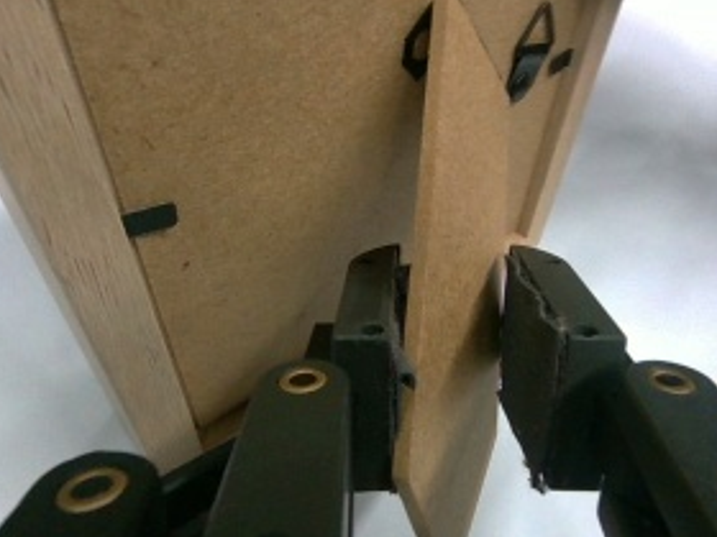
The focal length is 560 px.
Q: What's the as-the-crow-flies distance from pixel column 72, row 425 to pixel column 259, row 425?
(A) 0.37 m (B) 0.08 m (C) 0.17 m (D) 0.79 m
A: B
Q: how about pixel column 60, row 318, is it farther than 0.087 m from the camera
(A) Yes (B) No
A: A
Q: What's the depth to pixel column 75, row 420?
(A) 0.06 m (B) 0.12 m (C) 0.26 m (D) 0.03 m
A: B
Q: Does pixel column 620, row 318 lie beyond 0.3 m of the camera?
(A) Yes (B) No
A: B
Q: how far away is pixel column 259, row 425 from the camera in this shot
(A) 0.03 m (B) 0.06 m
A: B
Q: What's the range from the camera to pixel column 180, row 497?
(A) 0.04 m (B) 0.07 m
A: B
